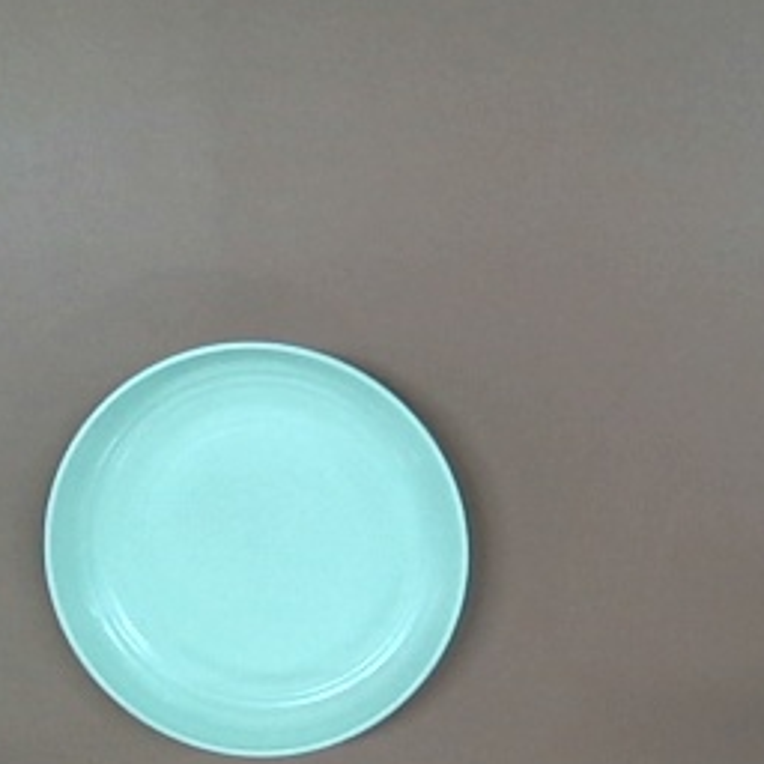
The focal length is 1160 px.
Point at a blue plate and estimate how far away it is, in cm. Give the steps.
Location: (255, 514)
Opposite edges: (46, 549), (467, 549)
Size in pixels = 467 − 46 = 421 px
Real size ≈ 19.8 cm
Distance from the camera = focal length × real size / size in pixels = 1160 × 19.8 / 421 = 54.6 cm
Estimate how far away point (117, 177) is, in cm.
54.0
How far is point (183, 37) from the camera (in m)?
0.530
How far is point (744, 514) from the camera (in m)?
0.561
